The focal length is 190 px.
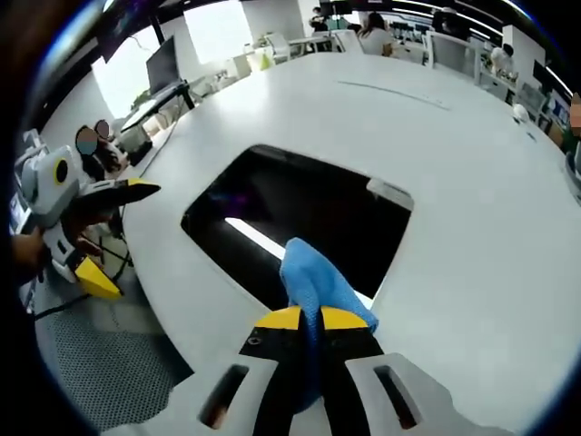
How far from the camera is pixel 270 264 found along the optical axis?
6.24 inches

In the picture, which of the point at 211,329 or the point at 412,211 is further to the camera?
the point at 412,211

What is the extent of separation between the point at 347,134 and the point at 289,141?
8.3 cm

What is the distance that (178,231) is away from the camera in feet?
0.672

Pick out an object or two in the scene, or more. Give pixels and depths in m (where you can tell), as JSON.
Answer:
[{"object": "mirror", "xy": [300, 213]}, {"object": "white table", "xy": [473, 227]}, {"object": "cloth", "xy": [314, 277], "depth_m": 0.122}]

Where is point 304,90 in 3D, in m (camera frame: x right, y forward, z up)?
(0.005, 0.376, 0.313)

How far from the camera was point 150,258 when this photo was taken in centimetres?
19.1

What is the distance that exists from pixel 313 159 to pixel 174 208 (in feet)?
0.666

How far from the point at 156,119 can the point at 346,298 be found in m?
4.307

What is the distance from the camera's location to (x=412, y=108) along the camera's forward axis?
27.7cm

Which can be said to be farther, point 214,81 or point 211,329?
point 214,81

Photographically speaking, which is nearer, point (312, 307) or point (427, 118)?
point (312, 307)

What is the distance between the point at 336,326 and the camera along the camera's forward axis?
0.266ft

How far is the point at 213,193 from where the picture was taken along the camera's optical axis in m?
0.221

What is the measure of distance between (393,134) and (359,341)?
0.870ft

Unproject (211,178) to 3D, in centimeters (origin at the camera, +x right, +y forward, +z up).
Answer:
(-12.8, 24.5, 6.2)

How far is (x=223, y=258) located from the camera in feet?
0.555

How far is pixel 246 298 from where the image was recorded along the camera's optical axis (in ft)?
0.490
